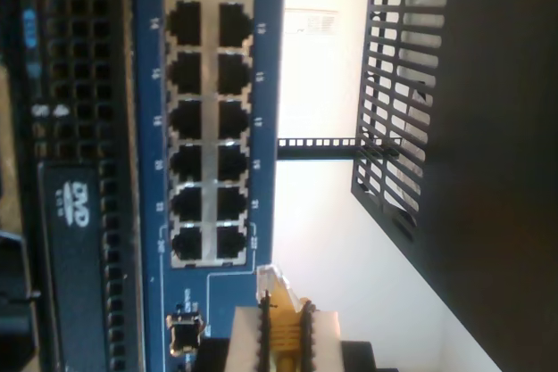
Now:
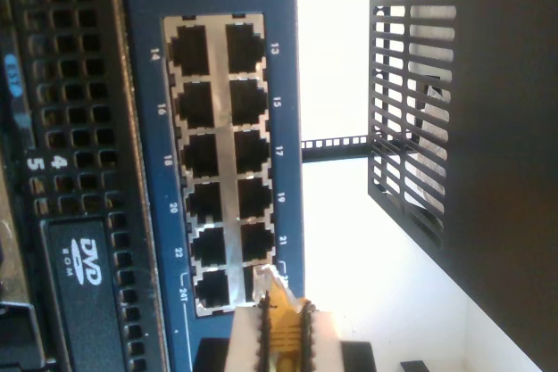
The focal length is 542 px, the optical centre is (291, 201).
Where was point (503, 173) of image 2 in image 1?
[474, 176]
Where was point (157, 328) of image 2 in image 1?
[135, 272]
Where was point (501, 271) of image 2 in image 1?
[465, 268]
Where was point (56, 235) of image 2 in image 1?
[51, 177]
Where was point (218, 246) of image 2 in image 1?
[195, 204]
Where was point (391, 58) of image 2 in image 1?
[383, 62]
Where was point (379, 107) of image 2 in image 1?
[368, 109]
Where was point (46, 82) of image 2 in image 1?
[58, 38]
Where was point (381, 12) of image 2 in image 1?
[377, 18]
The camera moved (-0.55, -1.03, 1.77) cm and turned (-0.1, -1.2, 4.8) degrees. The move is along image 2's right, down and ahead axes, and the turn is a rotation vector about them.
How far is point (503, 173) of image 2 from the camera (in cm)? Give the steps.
Match in image 1: (474, 176)
Lens distortion: small
With the camera's turn undone = (474, 176) rotated by (0.1, 1.2, -4.8) degrees = (484, 159)
Shift in x = 484 - 503 = -19 px
Pixels from centre = 484 - 291 = 193 px
Depth = (focal length × move right - pixels from centre × move ahead) / shift = (542 × (-0.55) - 193 × 1.77) / (-19) = (-298.1 - 341.61) / (-19) = -639.71 / (-19) = 33.7 cm
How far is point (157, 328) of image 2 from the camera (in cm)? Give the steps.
Match in image 1: (135, 272)
Lens distortion: small
With the camera's turn undone = (135, 272) rotated by (0.1, 1.2, -4.8) degrees = (154, 283)
Shift in y = 283 - 328 = -45 px
Pixels from centre = 283 - 201 = 82 px
Depth = (focal length × move down - pixels from centre × move ahead) / shift = (542 × (-1.03) - 82 × 1.77) / (-45) = (-558.26 - 145.14) / (-45) = -703.4 / (-45) = 15.6 cm
